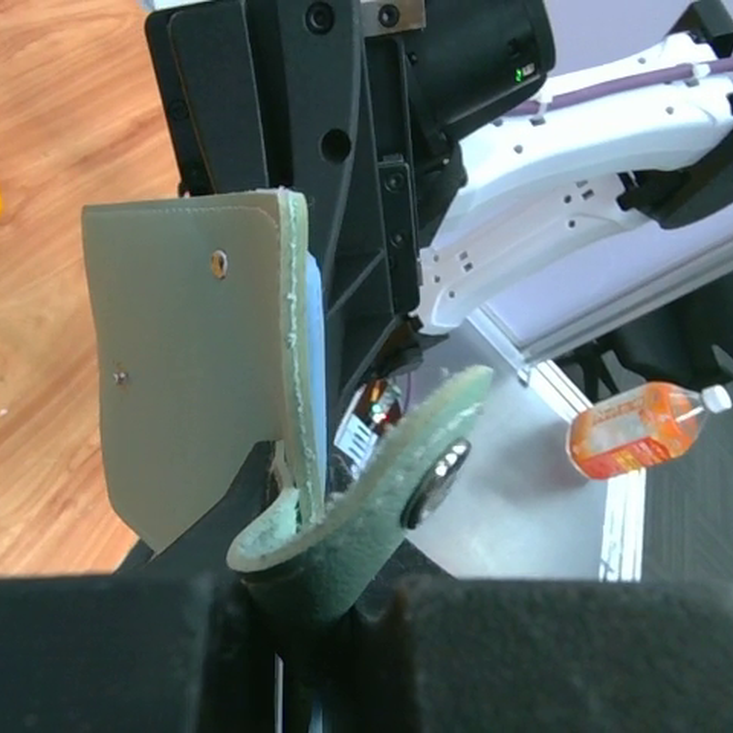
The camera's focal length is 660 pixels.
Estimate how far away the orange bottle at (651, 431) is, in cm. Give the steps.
Real size ≈ 9.7 cm
Endpoints: (637, 388), (661, 461)
Apparent size = √((661 − 637)² + (461 − 388)²) = 77 px
Distance from the camera = focal length × real size / apparent size = 660 × 9.7 / 77 = 83.1 cm
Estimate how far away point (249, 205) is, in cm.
13.2
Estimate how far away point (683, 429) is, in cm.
81.8
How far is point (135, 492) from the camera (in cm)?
17.5
